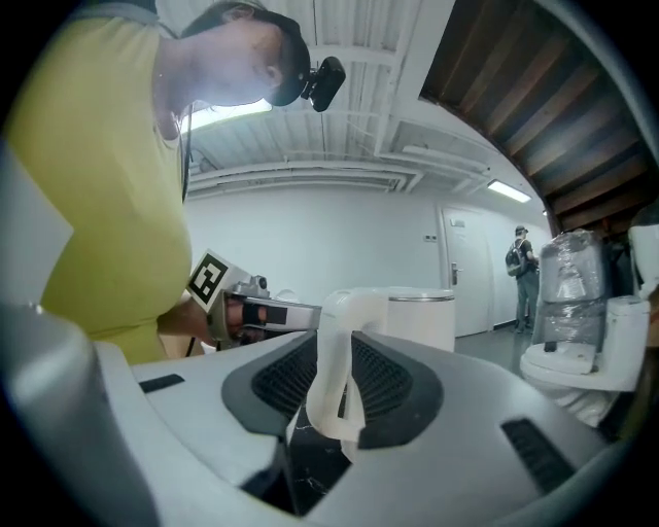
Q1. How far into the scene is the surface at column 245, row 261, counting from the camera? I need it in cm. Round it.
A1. Roughly 215 cm.

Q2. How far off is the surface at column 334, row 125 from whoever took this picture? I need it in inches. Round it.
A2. It's roughly 60 in from the lens.

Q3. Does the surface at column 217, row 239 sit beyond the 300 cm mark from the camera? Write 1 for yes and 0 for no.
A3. 0

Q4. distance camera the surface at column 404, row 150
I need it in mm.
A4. 1502 mm.

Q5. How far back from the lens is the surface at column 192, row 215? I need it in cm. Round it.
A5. I'd say 236 cm.

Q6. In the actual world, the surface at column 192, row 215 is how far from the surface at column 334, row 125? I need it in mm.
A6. 2968 mm or so.

